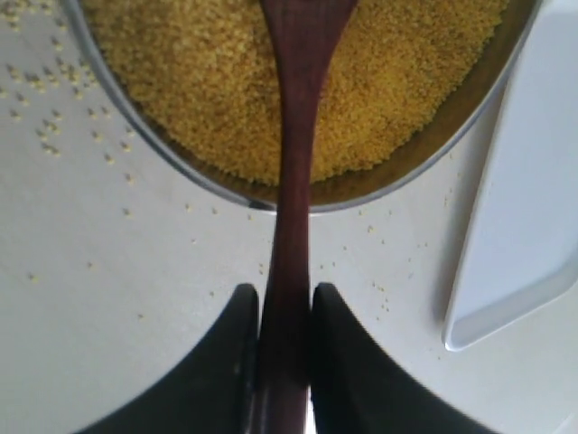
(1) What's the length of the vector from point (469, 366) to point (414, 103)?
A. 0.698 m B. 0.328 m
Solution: B
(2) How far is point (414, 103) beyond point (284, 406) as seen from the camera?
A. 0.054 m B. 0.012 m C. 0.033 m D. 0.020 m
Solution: A
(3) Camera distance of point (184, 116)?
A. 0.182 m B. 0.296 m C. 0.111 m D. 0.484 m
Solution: C
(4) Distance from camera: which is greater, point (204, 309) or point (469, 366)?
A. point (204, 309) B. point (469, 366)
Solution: B
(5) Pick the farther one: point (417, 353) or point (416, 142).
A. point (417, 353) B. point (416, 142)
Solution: A
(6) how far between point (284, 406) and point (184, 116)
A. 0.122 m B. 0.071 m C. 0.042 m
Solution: B
